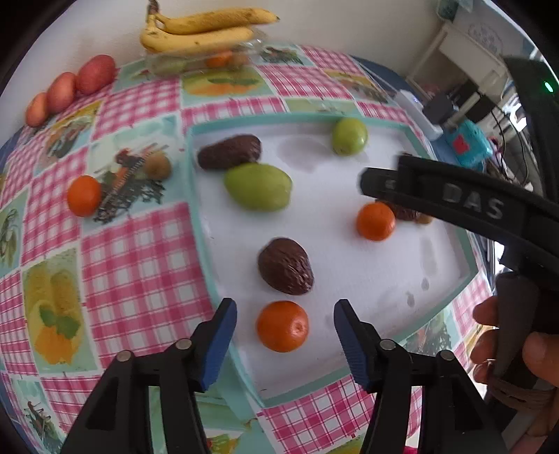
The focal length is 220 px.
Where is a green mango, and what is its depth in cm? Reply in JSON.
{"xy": [257, 186], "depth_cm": 14.9}
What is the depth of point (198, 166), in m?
0.174
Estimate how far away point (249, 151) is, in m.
0.161
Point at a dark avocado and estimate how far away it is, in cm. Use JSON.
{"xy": [285, 266], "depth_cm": 14.2}
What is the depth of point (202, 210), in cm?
16.6
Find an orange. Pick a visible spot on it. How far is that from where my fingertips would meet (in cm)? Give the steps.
Where the fingertips would meet: at (282, 301), depth: about 13.1 cm
Orange: at (282, 326), depth: about 12.8 cm
Ahead = object depth - fingertip depth = 12.8 - 13.1 = -0.3 cm
Right of the fingertips: about 0.0 cm
Down from the fingertips: about 1.5 cm
Straight-line distance = sqrt(ahead^2 + right^2 + down^2) = sqrt((-0.3)^2 + 0.0^2 + 1.5^2) = 1.5 cm
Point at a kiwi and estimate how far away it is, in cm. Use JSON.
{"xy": [158, 166], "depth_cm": 15.7}
